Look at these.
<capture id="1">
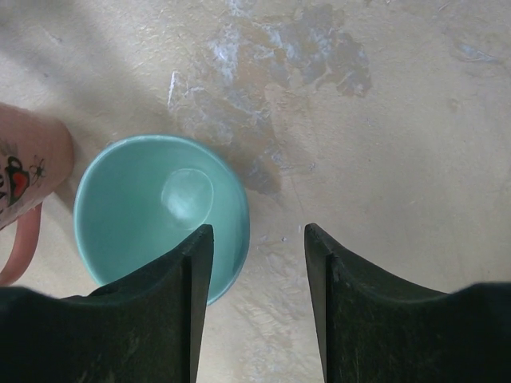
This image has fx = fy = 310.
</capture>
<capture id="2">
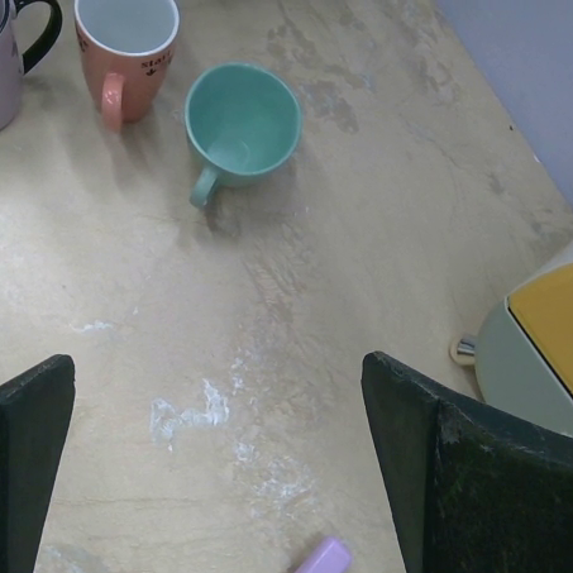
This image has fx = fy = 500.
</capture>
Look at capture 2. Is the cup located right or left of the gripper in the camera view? left
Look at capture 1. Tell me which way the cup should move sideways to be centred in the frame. right
